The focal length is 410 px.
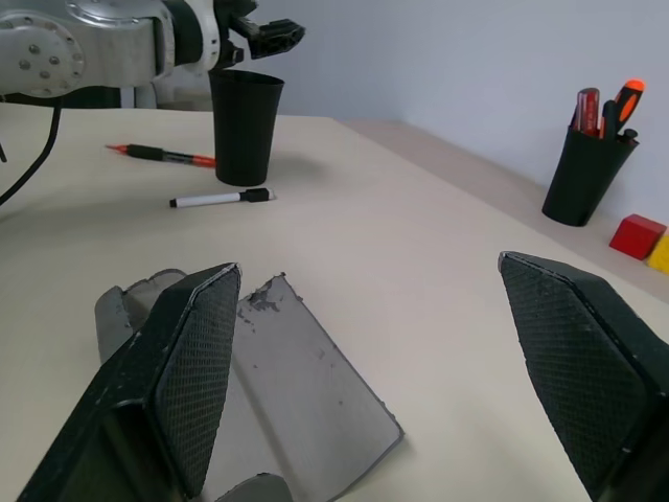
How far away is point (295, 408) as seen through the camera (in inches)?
8.61

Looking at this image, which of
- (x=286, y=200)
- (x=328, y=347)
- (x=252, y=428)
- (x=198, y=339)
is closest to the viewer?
(x=198, y=339)

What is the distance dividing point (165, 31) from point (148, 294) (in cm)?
19.6

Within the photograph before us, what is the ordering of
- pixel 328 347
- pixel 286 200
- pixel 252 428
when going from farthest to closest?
pixel 286 200, pixel 328 347, pixel 252 428

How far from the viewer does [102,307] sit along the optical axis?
23.4cm

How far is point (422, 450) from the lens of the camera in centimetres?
21.3

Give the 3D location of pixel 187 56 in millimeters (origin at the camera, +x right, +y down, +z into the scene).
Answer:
(-118, -157, 336)

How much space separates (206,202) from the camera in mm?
422

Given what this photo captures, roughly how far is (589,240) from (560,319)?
20.88 inches

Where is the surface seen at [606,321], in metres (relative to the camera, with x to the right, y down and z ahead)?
(0.044, 0.012, 0.065)

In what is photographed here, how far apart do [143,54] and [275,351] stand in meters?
0.234

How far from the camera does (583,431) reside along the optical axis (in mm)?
69

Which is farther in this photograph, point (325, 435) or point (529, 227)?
point (529, 227)

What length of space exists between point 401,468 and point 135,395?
182 mm

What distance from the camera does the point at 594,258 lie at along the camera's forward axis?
1.547 ft

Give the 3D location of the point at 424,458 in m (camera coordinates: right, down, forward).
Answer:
(0.047, 0.107, 0.209)

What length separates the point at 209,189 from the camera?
1.507 ft

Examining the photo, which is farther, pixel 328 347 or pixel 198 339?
pixel 328 347

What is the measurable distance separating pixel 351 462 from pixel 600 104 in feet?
2.091

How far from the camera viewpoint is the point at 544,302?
0.081 m

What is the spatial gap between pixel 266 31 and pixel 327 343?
11.45 inches

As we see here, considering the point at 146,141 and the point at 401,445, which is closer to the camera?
the point at 401,445

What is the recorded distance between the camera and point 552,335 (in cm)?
7.8
